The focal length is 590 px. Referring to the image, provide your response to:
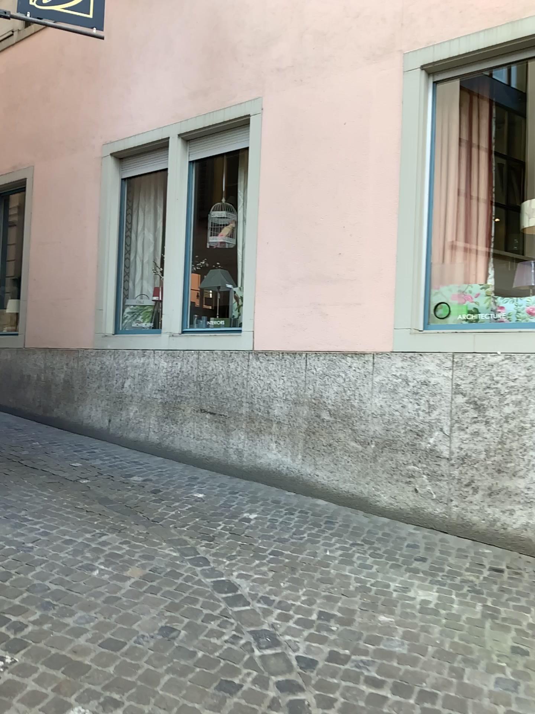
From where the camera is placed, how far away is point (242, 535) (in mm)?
3848

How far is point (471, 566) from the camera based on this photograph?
358 cm

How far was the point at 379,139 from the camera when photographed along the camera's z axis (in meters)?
4.70

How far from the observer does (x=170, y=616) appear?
8.81 feet

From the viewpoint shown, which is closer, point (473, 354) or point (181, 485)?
point (473, 354)

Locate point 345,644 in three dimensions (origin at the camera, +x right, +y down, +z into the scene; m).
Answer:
(0.33, 1.25, 2.57)

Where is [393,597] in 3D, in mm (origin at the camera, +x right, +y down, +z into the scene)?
(641, 1247, 3062)

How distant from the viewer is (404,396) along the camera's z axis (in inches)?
176

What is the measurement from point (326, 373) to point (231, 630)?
100 inches

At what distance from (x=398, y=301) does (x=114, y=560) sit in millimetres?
2736

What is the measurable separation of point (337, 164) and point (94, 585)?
11.9ft

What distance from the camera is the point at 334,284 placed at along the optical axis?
16.1 ft

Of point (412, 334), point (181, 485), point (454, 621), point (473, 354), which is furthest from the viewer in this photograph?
point (181, 485)

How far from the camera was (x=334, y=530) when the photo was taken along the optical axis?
4.09 meters

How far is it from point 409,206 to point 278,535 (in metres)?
2.61

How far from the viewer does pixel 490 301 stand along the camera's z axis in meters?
4.46

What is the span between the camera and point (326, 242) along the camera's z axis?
16.3ft

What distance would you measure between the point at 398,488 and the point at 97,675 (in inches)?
108

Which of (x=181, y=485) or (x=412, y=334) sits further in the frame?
(x=181, y=485)

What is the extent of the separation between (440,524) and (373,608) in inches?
58.0

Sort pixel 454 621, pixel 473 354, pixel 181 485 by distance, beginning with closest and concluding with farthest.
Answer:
pixel 454 621, pixel 473 354, pixel 181 485

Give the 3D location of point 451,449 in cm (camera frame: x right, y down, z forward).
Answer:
(130, 67, 422)
